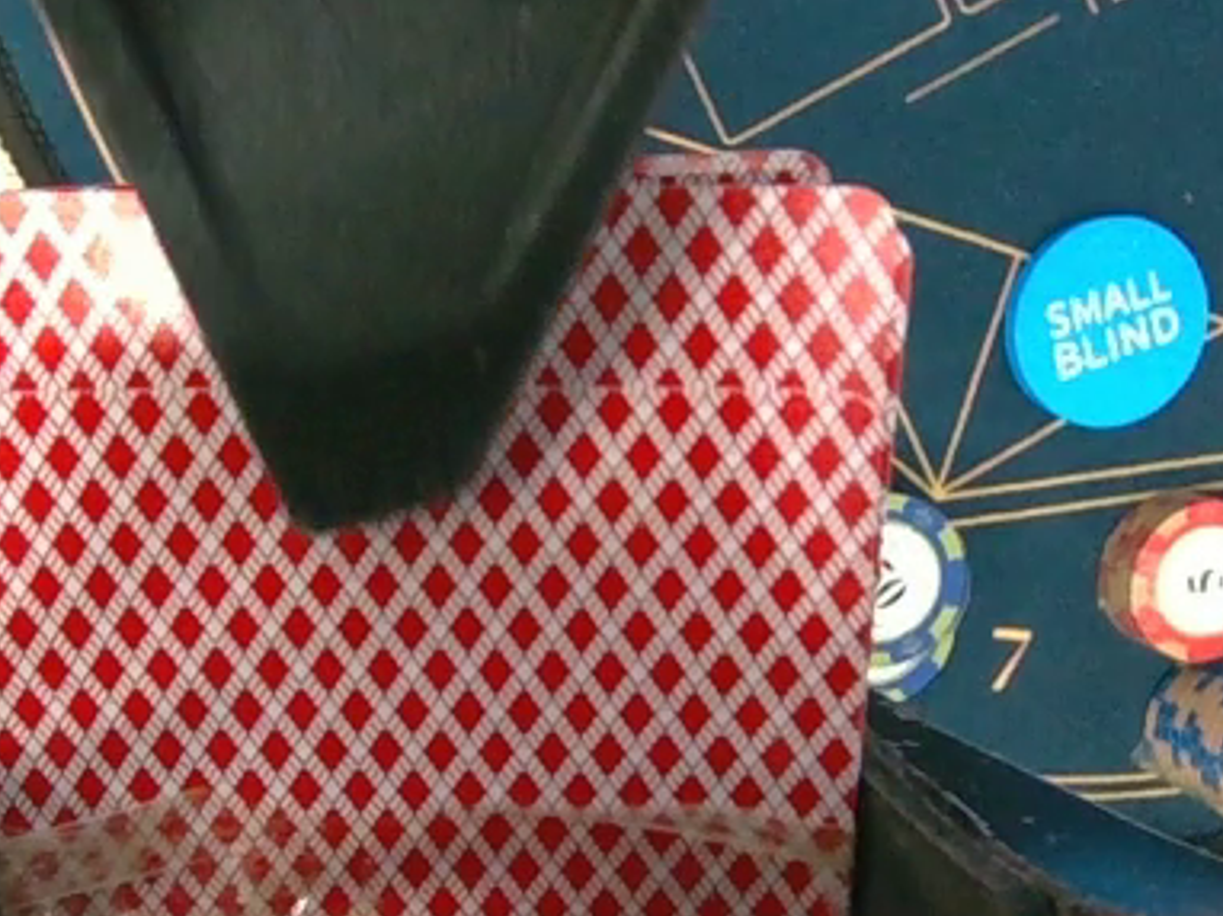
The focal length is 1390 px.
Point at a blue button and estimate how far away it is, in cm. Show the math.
Position in the image: (1115, 305)
Edge pixels: (1109, 219), (1109, 427)
Apparent span = 427 - 219 = 208 px
Real span: about 5.0 cm
Distance from the camera = focal length * real span / apparent span = 1390 * 5.0 / 208 = 33.4 cm
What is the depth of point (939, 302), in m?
0.33
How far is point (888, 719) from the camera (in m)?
0.11
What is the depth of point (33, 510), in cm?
9.9
